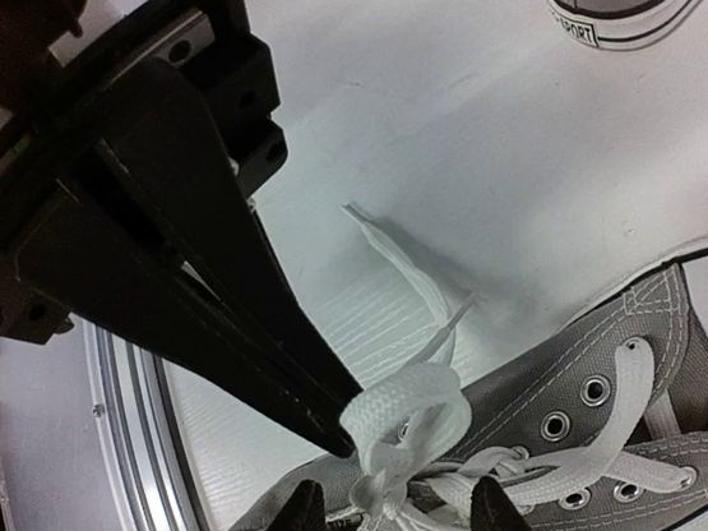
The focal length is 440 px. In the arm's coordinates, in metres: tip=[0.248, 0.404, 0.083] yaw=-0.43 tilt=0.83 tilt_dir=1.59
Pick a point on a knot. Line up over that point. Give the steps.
Knot: pixel (389, 492)
Spot straight below the gripper: (438, 478)
Offset right in the image ≈ -0.010 m
Offset up in the image ≈ -0.004 m
Image right, in the arm's axes = (cos(yaw), sin(yaw)) = (cos(-0.43), sin(-0.43)) = (0.909, -0.417)
Image up, in the arm's axes = (-sin(yaw), cos(yaw)) = (0.417, 0.909)
Move = offset right × image right + offset up × image up = -0.010 × (0.909, -0.417) + (-0.004) × (0.417, 0.909) = (-0.011, 0.001) m
Target = tip + move = (0.248, 0.404) + (-0.011, 0.001) = (0.237, 0.405) m
Distance to move = √((-0.011)² + 0.001²) = 0.011 m
Already lined up (within 0.02 m)? 0.011 < 0.02, so yes
